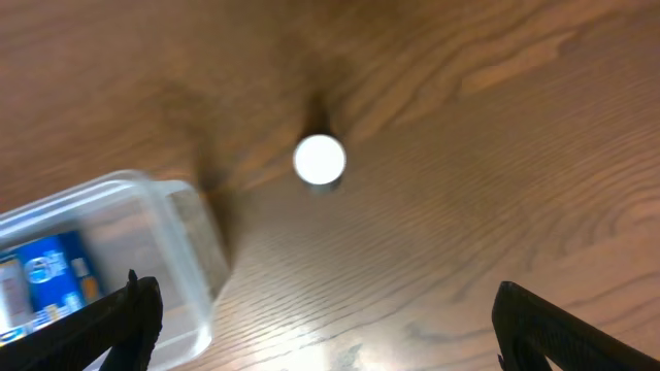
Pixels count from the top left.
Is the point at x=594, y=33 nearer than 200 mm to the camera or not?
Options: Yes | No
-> No
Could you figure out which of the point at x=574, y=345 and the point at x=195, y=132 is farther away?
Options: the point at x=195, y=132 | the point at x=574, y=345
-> the point at x=195, y=132
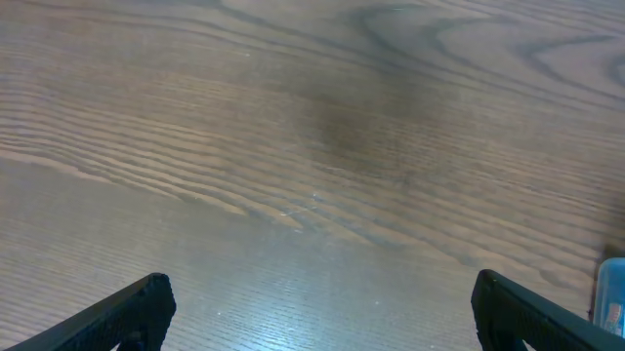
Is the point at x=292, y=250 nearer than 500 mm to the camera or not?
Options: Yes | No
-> Yes
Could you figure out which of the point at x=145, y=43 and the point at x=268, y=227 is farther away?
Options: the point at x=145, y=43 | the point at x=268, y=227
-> the point at x=145, y=43
